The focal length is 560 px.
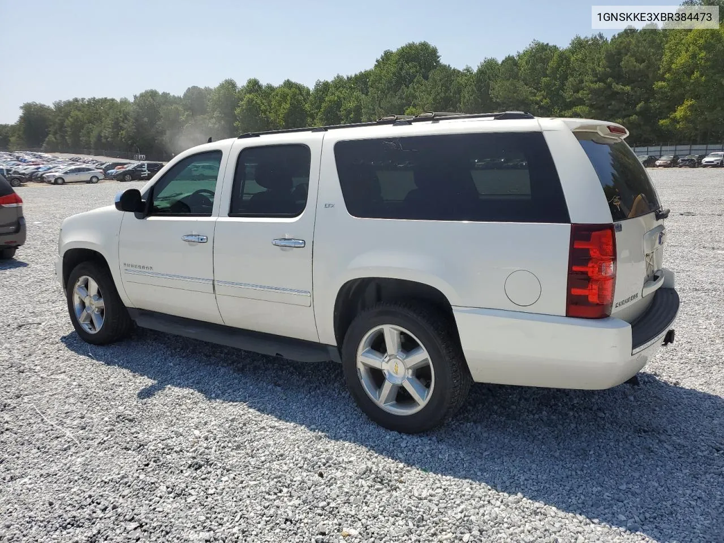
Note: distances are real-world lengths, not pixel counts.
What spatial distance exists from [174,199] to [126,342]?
167 centimetres

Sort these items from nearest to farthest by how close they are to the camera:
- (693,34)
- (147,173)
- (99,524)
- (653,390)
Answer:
(99,524), (653,390), (147,173), (693,34)

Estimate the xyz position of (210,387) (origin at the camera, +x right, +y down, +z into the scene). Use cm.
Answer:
(-119, 91, 441)

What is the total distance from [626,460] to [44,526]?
3152mm

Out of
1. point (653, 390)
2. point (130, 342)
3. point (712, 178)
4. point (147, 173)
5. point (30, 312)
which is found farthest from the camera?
point (147, 173)

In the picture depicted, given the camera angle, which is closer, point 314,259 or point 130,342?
point 314,259

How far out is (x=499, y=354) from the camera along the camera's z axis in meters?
3.18

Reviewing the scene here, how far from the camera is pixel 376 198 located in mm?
3637

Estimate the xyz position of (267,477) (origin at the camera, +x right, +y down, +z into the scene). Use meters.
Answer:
(-0.53, 1.16, 3.16)

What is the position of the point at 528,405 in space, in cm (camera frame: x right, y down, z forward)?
(119, 95, 400)

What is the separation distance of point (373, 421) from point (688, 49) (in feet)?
240

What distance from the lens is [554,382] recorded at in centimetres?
315

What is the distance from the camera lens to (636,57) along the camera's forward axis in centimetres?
6550

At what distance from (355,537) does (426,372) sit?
1.24 meters

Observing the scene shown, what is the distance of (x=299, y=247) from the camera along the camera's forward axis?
3842 millimetres

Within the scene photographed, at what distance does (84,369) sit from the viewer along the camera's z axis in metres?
4.86

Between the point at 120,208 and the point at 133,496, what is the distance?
2656 mm

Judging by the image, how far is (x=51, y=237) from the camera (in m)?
13.9

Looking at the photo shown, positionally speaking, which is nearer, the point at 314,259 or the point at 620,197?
the point at 620,197

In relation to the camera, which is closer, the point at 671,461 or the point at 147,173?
the point at 671,461

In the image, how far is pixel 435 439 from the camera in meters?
3.54

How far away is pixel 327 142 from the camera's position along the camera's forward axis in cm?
390

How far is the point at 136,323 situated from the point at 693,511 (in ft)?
14.8
